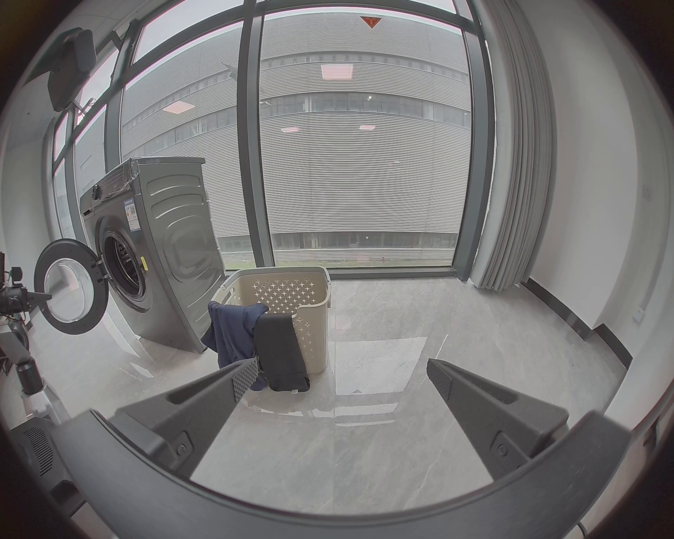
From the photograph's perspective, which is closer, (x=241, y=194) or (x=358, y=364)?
(x=358, y=364)

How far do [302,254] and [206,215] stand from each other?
2.333 feet

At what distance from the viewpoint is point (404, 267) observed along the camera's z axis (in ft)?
4.48

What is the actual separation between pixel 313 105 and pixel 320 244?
0.92m

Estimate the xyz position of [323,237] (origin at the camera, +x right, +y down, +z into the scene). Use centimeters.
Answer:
(-9.5, -22.1, 127.5)

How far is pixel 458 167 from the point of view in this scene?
1.03 metres

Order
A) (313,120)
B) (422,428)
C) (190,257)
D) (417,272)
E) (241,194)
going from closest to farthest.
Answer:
1. (422,428)
2. (190,257)
3. (313,120)
4. (241,194)
5. (417,272)

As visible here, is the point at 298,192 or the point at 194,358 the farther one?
the point at 298,192

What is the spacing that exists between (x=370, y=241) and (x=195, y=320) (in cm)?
115.0

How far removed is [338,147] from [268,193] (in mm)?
546

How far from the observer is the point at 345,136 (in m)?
0.97

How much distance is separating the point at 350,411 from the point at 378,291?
2.520 feet

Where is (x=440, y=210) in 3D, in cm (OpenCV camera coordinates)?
(75.0, -42.6, 118.1)

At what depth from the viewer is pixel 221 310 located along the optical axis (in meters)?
0.46

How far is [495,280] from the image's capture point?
3.408 feet

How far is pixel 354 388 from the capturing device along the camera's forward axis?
591 mm

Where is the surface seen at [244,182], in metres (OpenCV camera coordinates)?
(-0.540, -0.503, 0.936)

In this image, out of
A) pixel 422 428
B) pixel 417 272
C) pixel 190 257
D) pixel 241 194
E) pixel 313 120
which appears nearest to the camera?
pixel 422 428

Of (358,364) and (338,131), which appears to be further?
(338,131)

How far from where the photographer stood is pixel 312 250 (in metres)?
1.31

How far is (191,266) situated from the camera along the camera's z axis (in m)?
0.65

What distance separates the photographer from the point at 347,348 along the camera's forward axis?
30.17 inches

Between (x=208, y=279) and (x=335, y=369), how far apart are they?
0.71 m
